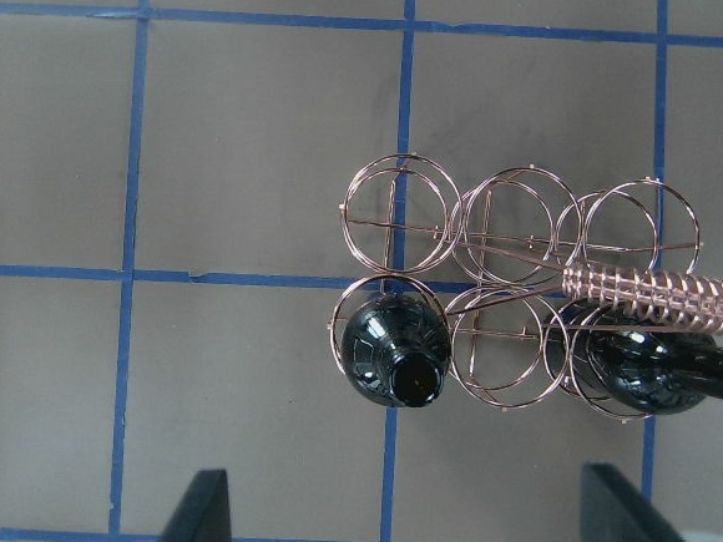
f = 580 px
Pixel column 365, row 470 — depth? About 52.9 cm
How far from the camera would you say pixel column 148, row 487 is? About 52.5 cm
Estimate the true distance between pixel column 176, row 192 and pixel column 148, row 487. About 26.9 cm
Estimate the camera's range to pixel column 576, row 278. About 21.7 cm
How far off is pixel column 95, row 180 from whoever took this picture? About 52.2 cm
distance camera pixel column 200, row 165 About 52.4 cm
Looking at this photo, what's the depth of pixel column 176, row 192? About 52.4 cm
